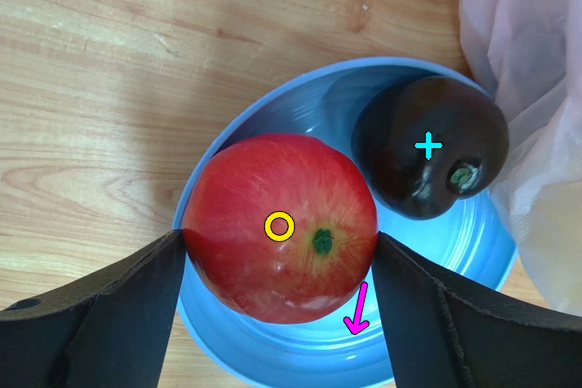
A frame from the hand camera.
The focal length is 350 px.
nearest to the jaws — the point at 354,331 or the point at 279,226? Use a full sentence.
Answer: Of the point at 354,331 and the point at 279,226, the one the claw is nearest to is the point at 279,226.
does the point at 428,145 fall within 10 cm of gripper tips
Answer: Yes
